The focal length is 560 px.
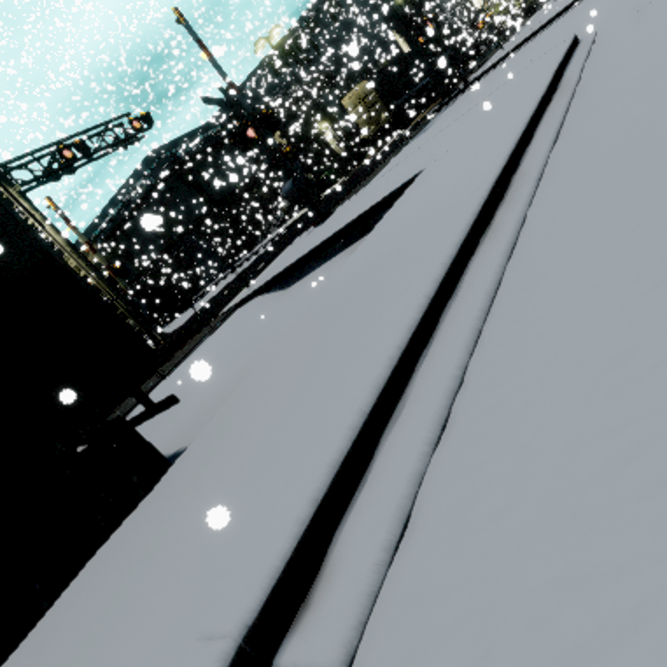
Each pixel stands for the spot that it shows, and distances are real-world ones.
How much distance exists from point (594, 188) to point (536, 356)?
7.29 feet

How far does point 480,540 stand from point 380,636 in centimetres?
52

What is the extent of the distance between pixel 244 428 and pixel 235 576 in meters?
2.15

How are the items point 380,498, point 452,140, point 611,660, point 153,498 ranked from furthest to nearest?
point 452,140
point 153,498
point 380,498
point 611,660

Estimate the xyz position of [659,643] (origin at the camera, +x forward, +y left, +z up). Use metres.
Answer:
(1.34, -0.84, -0.80)

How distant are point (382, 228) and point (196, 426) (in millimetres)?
4093

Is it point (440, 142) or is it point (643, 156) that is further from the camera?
point (440, 142)

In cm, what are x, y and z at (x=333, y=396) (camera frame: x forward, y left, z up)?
(379, -2, -43)

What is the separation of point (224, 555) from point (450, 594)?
4.55ft

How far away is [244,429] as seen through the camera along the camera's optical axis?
4699 mm

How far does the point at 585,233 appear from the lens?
148 inches

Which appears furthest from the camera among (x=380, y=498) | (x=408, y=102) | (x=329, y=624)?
(x=408, y=102)

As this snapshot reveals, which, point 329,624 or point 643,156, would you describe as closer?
point 329,624

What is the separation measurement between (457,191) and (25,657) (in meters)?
6.03

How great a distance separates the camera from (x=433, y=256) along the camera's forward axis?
4.81 metres

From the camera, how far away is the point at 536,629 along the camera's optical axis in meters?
1.63

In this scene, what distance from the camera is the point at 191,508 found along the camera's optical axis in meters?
3.97

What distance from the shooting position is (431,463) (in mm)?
2790

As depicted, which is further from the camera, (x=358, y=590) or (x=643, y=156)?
(x=643, y=156)

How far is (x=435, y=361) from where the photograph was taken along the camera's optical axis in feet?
11.7

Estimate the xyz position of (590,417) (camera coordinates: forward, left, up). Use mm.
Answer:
(2217, -1073, -351)

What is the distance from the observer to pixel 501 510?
84.6 inches

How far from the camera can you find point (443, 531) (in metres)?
2.30
